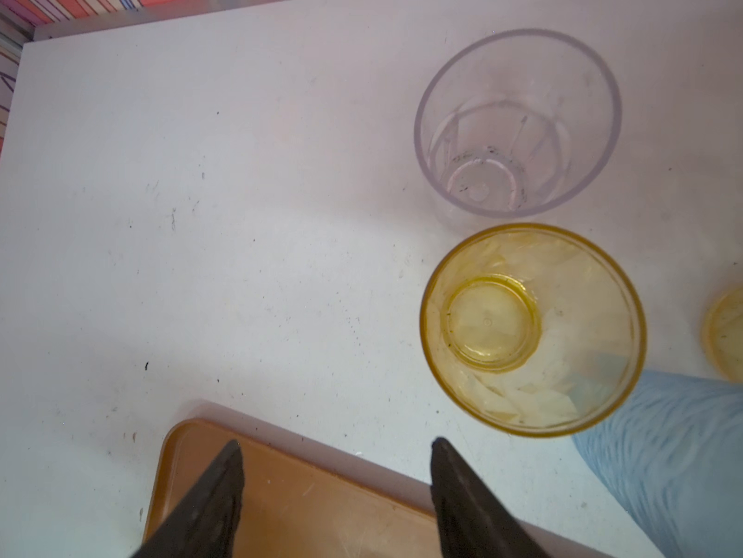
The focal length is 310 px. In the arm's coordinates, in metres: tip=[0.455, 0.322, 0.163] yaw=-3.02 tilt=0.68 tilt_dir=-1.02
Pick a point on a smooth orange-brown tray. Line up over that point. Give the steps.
Smooth orange-brown tray: at (307, 512)
Spot straight below the gripper: (391, 378)
Gap right in the picture ~ -0.065 m
Gap up in the picture ~ -0.095 m
Picture right, in the arm's axes = (cos(yaw), sin(yaw)) = (cos(-3.02), sin(-3.02)) = (-0.993, -0.121)
Picture up, in the arm's axes = (-sin(yaw), cos(yaw)) = (0.121, -0.993)
Move = gap right * picture right + gap up * picture up = -0.065 * (-0.993, -0.121) + (-0.095) * (0.121, -0.993) = (0.053, 0.102) m
Goal = tip + move = (0.455, 0.322) + (0.053, 0.102) = (0.508, 0.424) m
Length of the move = sqrt(0.053**2 + 0.102**2) = 0.115 m
Lined up before moving (within 0.02 m)? 0.115 >= 0.02, so no
